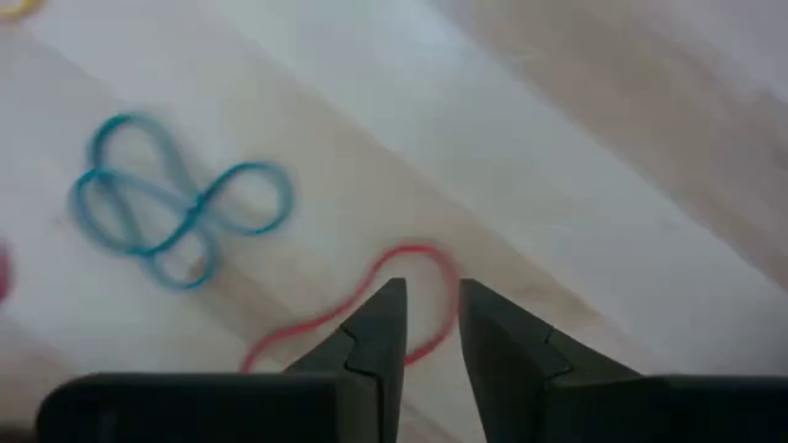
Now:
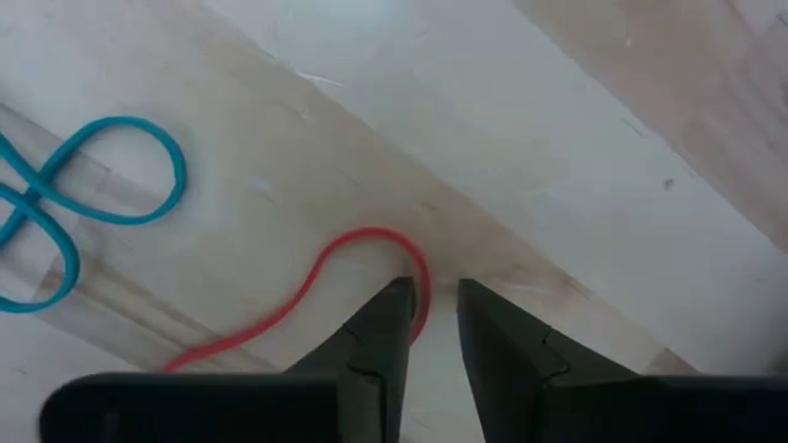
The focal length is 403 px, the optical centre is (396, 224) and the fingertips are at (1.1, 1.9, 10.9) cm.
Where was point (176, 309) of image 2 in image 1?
[276, 298]
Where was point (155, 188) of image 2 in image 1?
[269, 211]
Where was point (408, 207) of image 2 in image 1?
[441, 232]
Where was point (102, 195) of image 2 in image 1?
[237, 213]
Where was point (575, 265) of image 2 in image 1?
[580, 286]
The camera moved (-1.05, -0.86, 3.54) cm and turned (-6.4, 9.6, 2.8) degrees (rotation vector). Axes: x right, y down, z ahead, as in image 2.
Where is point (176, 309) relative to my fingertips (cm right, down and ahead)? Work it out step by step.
In image 1: (276, 298)
Lens distortion: small
Corrected for the turn = (276, 298) rotated by (6.4, -9.6, -2.8) degrees = (203, 263)
Disparity in y = 263 - 309 = -46 px
Pixels from centre = 263 - 224 = 39 px
Depth = (focal length * move down - pixels from centre * move ahead) / disparity = (403 * (-0.86) - 39 * 3.54) / (-46) = (-346.58 - 138.06) / (-46) = -484.64 / (-46) = 10.5 cm
Right of the camera = (x - centre x) * depth / focal length = (176 - 396) * 10.5 / 403 = -5.7 cm
Down from the camera = (y - centre y) * depth / focal length = (309 - 224) * 10.5 / 403 = 2.2 cm
From the fingertips = (right, down, depth) - fingertips = (-5.7, 2.2, 10.5) - (1.1, 1.9, 10.9) = (-6.8, 0.3, -0.4) cm
Is that point where the fingertips would close? no
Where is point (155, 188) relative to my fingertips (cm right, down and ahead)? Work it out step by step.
In image 1: (269, 211)
Lens distortion: small, but the point shifts too little to triangulate reliably
Depth ≈ 9.4 cm
Right of the camera = (x - centre x) * depth / focal length = (155 - 396) * 9.4 / 403 = -5.6 cm
Down from the camera = (y - centre y) * depth / focal length = (188 - 224) * 9.4 / 403 = -0.8 cm
From the fingertips = (right, down, depth) - fingertips = (-5.6, -0.8, 9.4) - (1.1, 1.9, 10.9) = (-6.7, -2.7, -1.5) cm
Is that point where the fingertips would close? no
